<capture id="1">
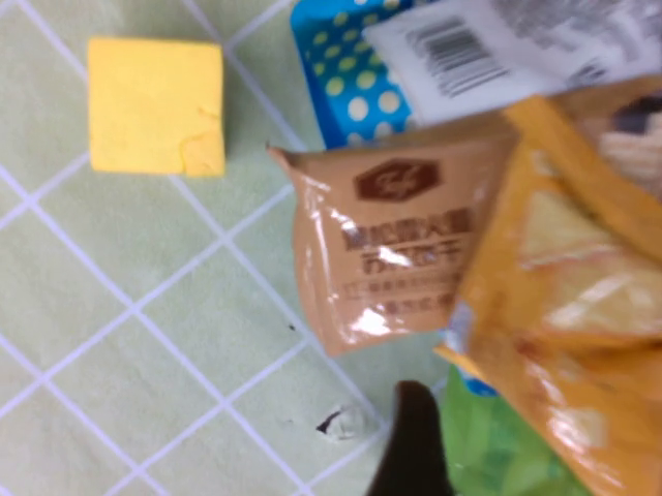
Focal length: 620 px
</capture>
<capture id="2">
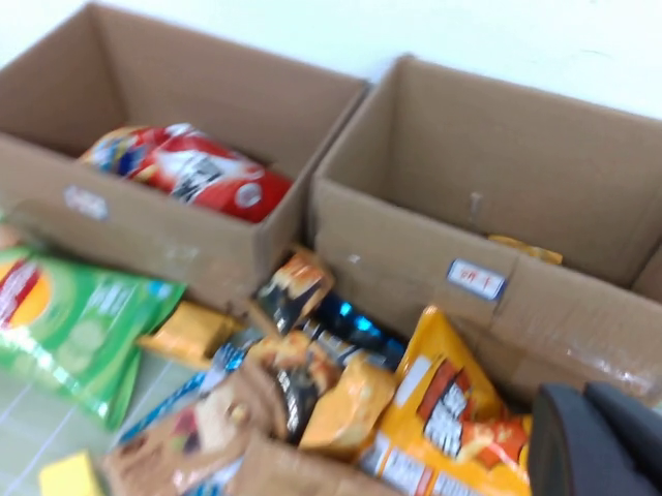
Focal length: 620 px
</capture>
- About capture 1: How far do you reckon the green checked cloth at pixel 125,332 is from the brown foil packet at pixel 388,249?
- About 4 in
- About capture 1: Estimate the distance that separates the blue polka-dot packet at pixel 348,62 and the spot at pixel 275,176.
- About 2 in
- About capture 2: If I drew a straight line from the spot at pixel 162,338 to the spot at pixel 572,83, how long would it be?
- About 16 in
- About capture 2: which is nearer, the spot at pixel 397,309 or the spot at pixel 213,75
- The spot at pixel 397,309
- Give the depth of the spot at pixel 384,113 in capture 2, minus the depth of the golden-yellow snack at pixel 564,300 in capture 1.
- 16 in
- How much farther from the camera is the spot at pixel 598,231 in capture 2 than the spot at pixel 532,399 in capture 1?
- 17 in
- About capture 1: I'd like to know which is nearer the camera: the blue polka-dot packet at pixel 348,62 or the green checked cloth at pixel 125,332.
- The blue polka-dot packet
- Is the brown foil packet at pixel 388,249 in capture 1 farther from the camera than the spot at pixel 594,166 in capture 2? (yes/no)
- No
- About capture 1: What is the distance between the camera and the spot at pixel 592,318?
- About 5 in
